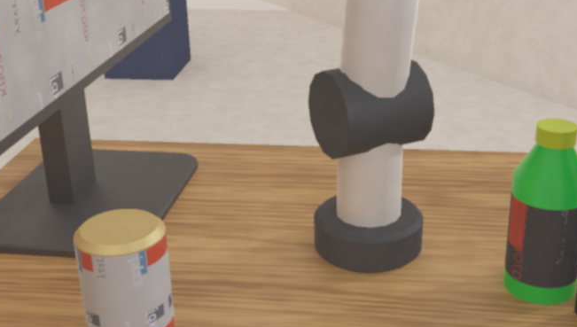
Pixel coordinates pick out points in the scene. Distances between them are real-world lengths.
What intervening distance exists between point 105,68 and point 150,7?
148mm

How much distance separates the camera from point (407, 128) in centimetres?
64.2

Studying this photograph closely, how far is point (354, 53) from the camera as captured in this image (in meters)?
0.61

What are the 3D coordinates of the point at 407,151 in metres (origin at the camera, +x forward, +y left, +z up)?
(0.908, -0.134, 0.013)

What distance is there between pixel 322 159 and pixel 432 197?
0.476 feet

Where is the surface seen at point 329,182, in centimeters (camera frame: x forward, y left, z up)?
(83.8, -4.2, -2.0)

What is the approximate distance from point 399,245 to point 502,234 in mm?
121

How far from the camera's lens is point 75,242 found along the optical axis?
0.47 metres

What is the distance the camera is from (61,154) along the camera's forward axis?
0.77m

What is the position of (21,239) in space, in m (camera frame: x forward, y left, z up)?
(0.724, 0.236, -0.068)

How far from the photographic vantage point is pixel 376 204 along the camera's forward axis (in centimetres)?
66.7

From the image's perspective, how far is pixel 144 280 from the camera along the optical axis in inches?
18.40

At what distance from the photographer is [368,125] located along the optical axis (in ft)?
2.04

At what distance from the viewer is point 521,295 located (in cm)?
63.1

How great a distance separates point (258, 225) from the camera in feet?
2.48
